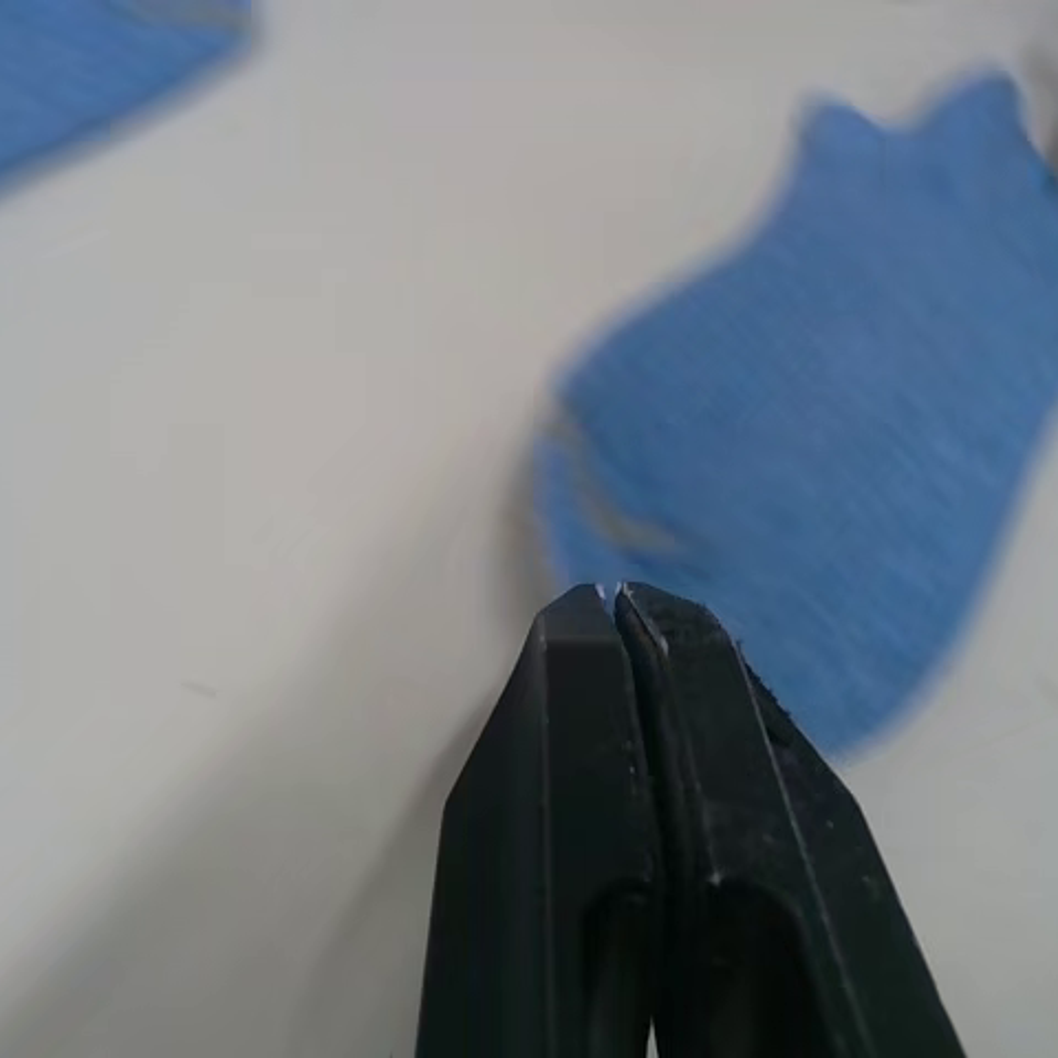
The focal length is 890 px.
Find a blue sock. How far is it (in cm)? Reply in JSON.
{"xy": [794, 446], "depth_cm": 15.7}
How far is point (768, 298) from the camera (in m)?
0.187
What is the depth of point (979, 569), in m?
0.150
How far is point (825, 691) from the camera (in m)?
0.129
